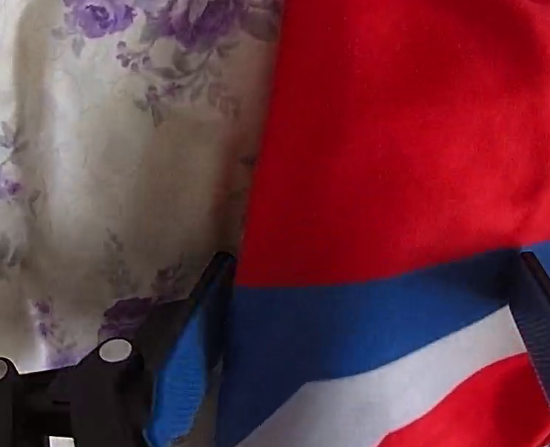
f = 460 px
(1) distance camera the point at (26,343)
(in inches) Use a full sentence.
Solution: Relative to the camera, the point at (26,343) sits at a depth of 3.8 inches.
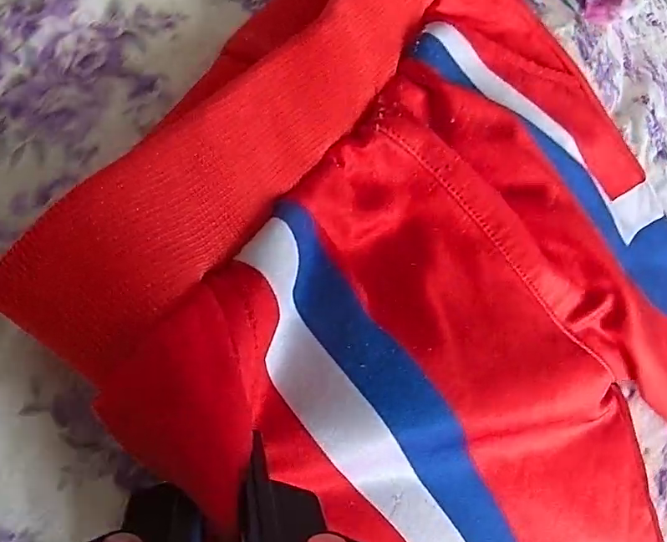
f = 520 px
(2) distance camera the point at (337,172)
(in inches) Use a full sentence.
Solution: Relative to the camera, the point at (337,172) sits at a depth of 6.1 inches.
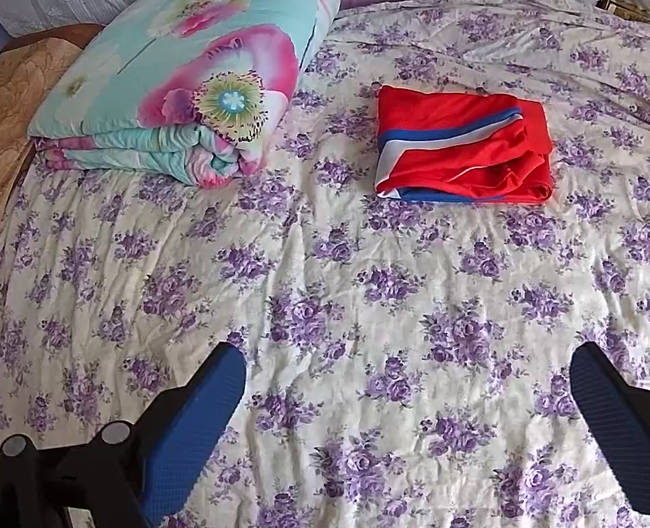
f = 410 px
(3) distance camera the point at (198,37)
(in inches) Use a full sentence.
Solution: Relative to the camera, the point at (198,37) sits at a depth of 19.8 inches.
